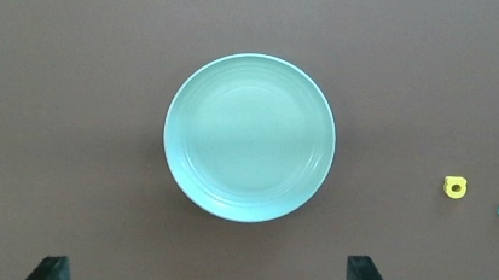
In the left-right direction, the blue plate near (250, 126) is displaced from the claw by 0.023 meters to the right.
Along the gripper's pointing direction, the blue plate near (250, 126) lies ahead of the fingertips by 0.396 meters.
